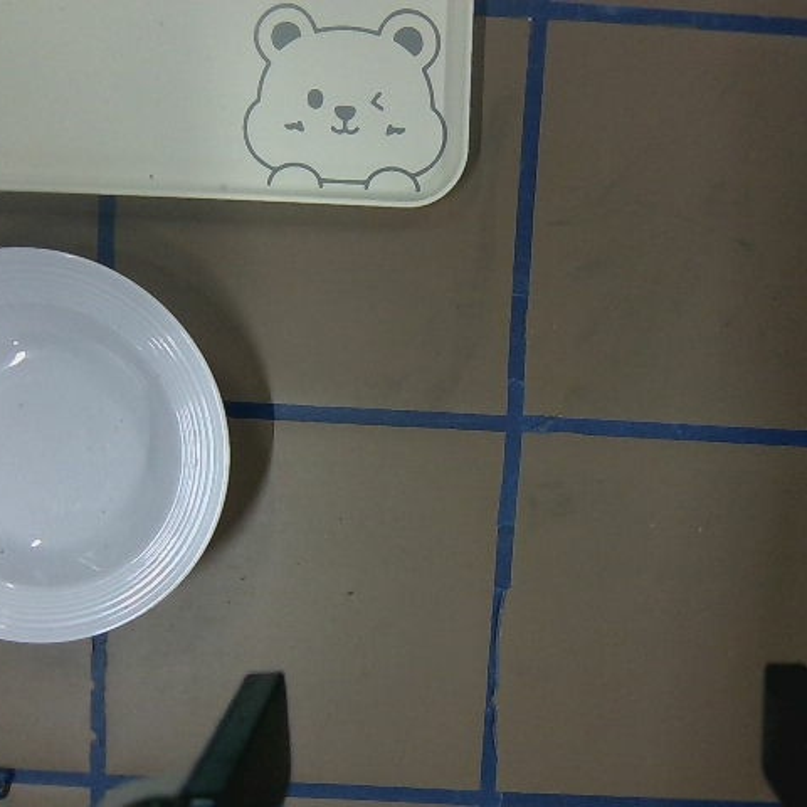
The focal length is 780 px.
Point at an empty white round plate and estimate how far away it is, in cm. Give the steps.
Position in the image: (209, 456)
Endpoints: (75, 256), (75, 639)
Size in the image = 639 − 256 = 383 px
Physical size ≈ 22.1 cm
Depth = focal length × physical size ÷ size in the image = 780 × 22.1 ÷ 383 = 45.0 cm
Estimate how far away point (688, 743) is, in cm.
49.4
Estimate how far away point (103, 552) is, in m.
0.460
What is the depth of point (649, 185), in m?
0.457
